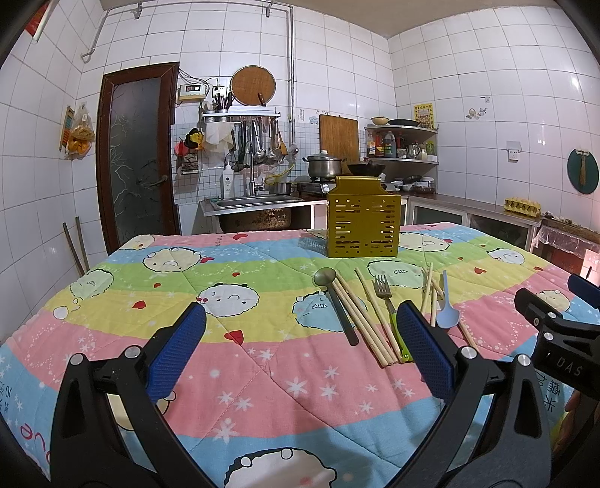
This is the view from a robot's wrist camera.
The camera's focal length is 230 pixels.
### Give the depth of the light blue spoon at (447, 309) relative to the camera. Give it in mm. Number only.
254

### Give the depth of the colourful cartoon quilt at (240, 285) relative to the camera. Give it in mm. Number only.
361

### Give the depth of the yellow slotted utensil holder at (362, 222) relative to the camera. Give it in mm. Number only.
460

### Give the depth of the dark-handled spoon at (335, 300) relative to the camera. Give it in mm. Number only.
309

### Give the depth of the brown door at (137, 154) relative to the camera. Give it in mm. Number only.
1320

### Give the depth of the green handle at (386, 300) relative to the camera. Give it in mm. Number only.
306

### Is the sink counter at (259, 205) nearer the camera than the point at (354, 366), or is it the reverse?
point at (354, 366)

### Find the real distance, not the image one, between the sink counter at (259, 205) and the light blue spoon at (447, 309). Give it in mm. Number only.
1097

